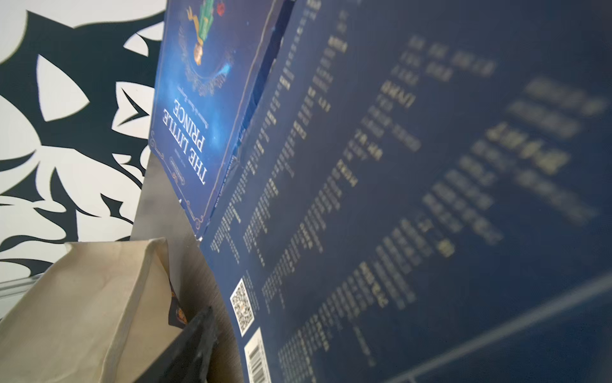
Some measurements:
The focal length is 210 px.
Prompt: Which has the larger depth value, the surface at (355, 129) or the surface at (263, 229)?
Response: The surface at (263, 229)

Prompt: Who's farther from the camera here, the surface at (65, 28) or the surface at (355, 162)?
Response: The surface at (65, 28)

Prompt: Is the camera more than 10cm away from the surface at (225, 132)? Write 1 for yes and 0 for no.
Response: 1

